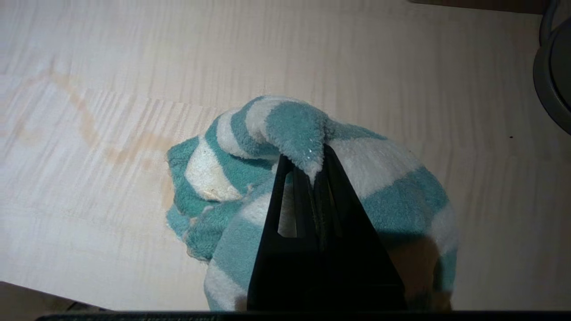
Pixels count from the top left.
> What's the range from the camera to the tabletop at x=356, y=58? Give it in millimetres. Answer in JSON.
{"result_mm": 289}
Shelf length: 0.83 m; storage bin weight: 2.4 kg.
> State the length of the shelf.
0.83 m
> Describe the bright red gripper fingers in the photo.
The gripper fingers are black, not red
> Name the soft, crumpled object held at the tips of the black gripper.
A striped towel
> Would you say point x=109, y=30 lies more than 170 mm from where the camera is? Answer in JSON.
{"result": true}
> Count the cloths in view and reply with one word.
One
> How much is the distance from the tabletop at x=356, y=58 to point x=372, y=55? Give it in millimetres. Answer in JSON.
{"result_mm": 16}
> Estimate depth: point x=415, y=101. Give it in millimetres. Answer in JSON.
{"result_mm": 272}
